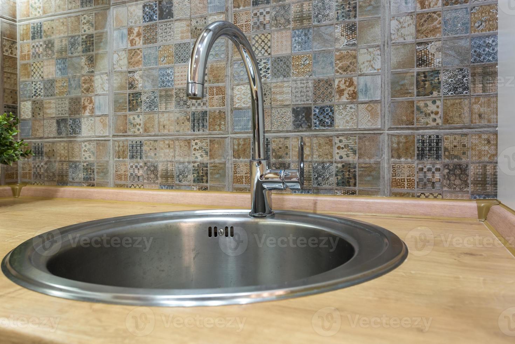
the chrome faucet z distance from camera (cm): 75
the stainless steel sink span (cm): 57
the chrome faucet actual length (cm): 30
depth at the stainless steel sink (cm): 73
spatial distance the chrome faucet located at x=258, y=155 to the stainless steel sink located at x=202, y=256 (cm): 18
